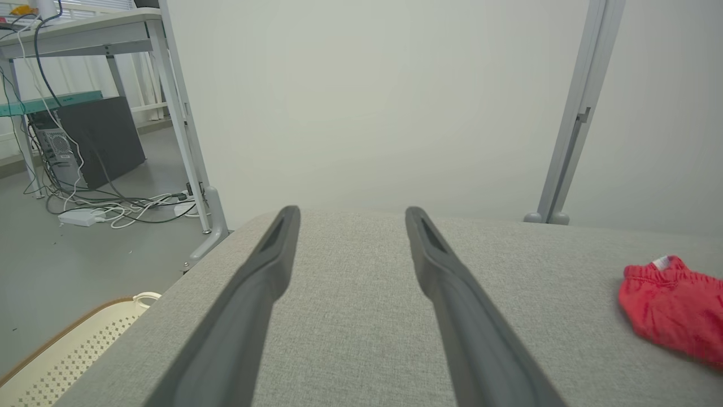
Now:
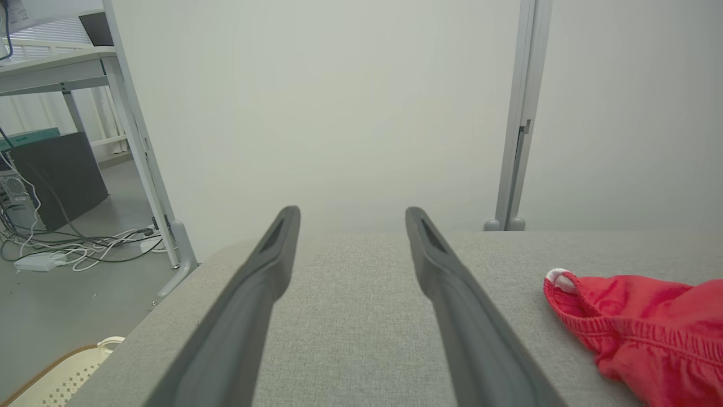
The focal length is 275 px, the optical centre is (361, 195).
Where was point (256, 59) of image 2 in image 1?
[300, 26]
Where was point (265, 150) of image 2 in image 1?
[302, 122]
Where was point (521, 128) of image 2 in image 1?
[578, 116]
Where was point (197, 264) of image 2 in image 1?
[228, 232]
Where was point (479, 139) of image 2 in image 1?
[530, 124]
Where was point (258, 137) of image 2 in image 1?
[296, 108]
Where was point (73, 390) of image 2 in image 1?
[108, 338]
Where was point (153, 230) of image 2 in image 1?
[187, 196]
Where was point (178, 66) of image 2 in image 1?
[222, 30]
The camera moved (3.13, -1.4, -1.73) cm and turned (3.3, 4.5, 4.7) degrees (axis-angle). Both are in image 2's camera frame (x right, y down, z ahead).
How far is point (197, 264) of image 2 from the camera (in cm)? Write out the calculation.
In image 1: (228, 232)
Lens distortion: small
Corrected for the turn = (228, 232) rotated by (-3.3, -4.5, -4.7) degrees = (203, 263)
Disparity in x = 203 - 197 = 6 px, too small to triangulate
Depth ≈ 92.4 cm
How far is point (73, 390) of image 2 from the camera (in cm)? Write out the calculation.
In image 1: (108, 338)
Lens distortion: too large to triangulate
Depth ≈ 49.0 cm
